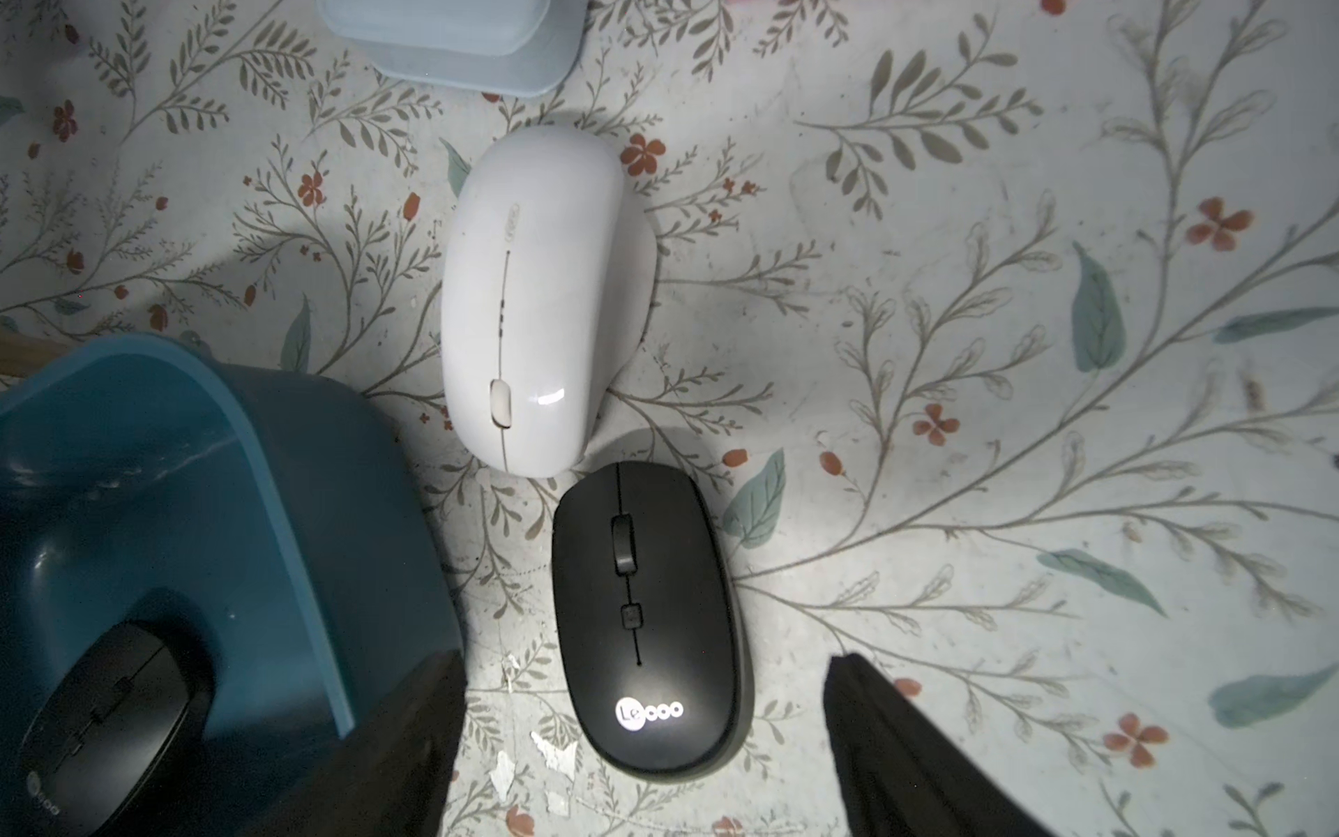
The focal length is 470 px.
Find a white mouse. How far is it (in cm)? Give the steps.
Pixel: (551, 242)
Endpoints: (442, 289), (647, 314)
Apparent span = √((647 - 442)² + (314 - 289)²) = 207 px
Real span ≈ 6.7 cm
Distance from the camera = focal length × real span / apparent span = 470 × 6.7 / 207 = 15.2 cm
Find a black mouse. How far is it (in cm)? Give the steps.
Pixel: (657, 667)
Endpoints: (559, 641), (735, 602)
Apparent span = √((735 - 559)² + (641 - 602)²) = 180 px
Real span ≈ 5.8 cm
Distance from the camera = focal length × real span / apparent span = 470 × 5.8 / 180 = 15.1 cm
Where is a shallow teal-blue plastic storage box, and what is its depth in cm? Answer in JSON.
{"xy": [211, 501], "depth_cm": 20.8}
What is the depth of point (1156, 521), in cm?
13.7
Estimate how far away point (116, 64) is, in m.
0.215
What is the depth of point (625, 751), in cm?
14.2
